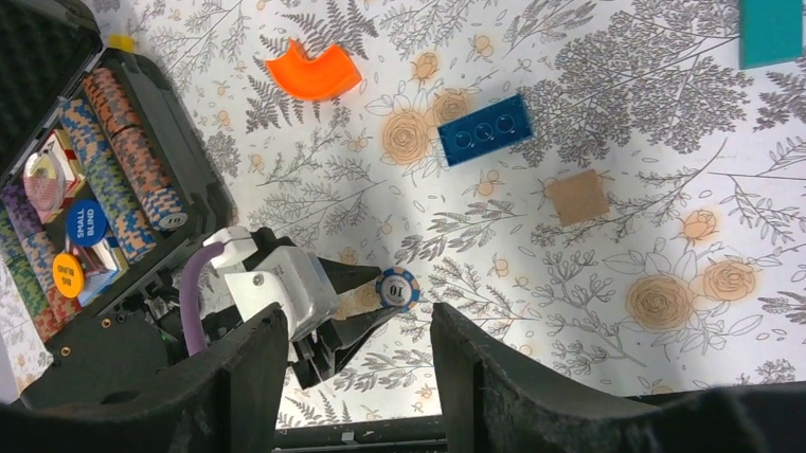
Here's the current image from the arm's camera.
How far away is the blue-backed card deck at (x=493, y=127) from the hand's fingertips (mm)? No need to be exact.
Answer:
Close to 234 millimeters.
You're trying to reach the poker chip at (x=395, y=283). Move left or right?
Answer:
Pretty sure it's right.
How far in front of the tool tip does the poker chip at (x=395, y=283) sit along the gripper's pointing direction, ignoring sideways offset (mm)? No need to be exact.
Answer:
Something like 153 millimeters.
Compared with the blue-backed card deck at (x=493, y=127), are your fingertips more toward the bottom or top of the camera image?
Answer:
The fingertips are nearer the bottom of the camera image than the blue-backed card deck at (x=493, y=127).
